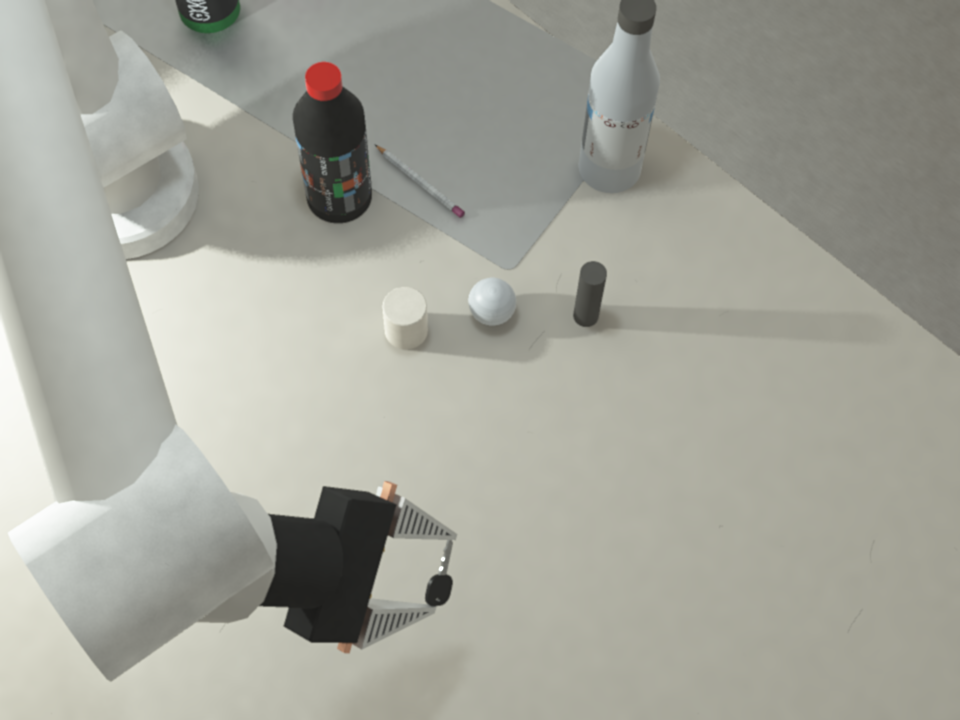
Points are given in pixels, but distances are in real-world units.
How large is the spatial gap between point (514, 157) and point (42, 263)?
60.5 cm

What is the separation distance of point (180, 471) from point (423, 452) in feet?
1.354

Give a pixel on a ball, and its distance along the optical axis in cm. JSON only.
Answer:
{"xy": [492, 301], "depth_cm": 124.4}

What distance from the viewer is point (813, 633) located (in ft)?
3.805

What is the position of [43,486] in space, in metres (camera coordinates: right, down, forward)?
(-0.371, 0.107, 1.205)

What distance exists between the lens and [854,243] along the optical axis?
2154 millimetres

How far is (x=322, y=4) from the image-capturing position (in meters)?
1.434

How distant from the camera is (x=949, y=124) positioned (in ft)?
7.391

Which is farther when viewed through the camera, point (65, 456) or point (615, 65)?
point (615, 65)

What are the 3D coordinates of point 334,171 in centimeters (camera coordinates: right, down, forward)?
(-12.7, -16.5, 124.3)

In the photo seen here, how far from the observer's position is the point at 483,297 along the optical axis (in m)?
1.245

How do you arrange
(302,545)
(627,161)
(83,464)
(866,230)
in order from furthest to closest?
(866,230) > (627,161) > (302,545) > (83,464)

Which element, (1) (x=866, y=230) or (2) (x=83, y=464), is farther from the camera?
(1) (x=866, y=230)

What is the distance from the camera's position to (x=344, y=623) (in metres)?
0.979

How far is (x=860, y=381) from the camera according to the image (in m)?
1.260

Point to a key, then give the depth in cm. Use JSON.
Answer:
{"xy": [440, 581], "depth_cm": 106.0}

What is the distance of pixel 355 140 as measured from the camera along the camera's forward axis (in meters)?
1.219

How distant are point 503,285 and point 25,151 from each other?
49.7 cm

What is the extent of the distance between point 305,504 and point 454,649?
0.582ft
